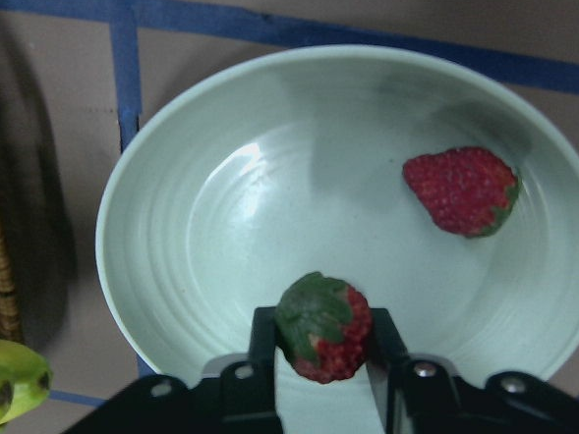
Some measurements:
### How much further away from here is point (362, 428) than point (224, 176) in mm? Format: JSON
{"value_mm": 57}

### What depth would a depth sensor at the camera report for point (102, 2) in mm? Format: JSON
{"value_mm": 155}

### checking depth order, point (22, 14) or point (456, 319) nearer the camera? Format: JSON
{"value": "point (22, 14)"}

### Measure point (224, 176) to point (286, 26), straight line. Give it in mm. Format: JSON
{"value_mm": 59}

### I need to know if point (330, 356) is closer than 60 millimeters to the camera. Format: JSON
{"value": false}

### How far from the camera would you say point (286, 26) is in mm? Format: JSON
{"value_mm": 152}

